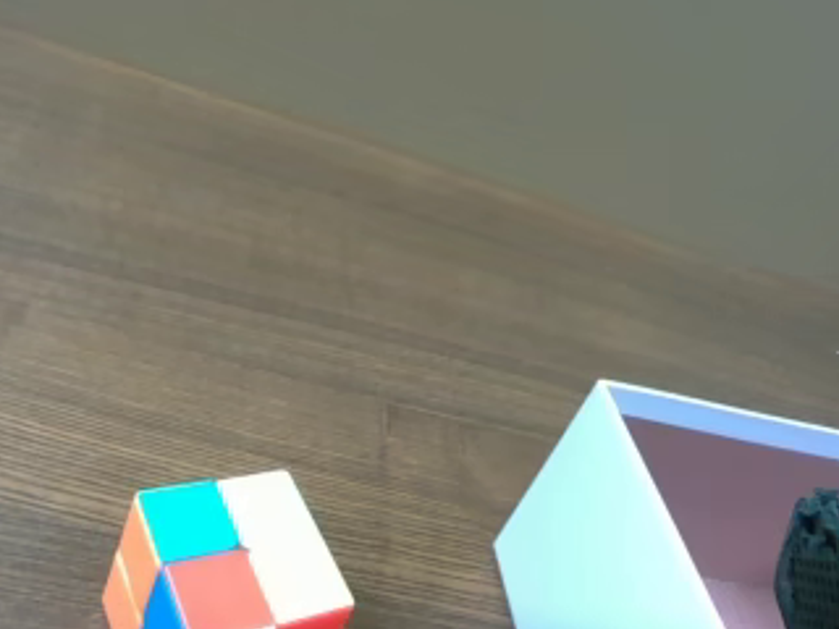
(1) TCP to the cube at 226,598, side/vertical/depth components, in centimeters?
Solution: Left 3.8 cm, down 10.5 cm, forward 8.3 cm
